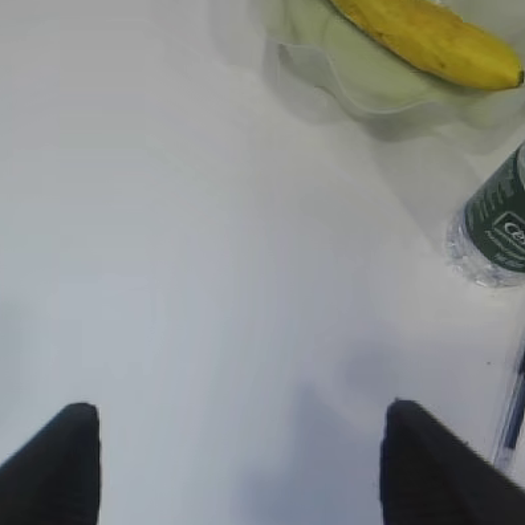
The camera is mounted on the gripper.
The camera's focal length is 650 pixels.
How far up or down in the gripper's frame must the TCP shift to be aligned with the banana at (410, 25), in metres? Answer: 0.072 metres up
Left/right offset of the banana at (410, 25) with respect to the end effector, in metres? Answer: 0.117 metres to the right
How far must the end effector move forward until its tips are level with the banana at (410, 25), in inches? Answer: 14.8 inches
